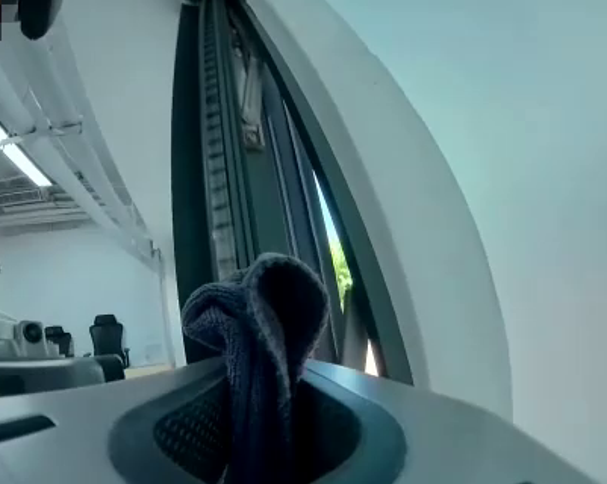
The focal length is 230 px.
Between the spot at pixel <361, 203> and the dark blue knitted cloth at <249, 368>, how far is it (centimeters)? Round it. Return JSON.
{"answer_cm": 16}
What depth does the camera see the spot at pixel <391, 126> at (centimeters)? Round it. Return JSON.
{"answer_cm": 19}
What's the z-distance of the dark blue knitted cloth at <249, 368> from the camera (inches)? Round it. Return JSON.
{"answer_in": 3}
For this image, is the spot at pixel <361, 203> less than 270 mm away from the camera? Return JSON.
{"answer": true}
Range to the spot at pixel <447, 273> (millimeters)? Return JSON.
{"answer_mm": 172}
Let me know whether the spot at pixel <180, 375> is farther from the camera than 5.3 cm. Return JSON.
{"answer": true}
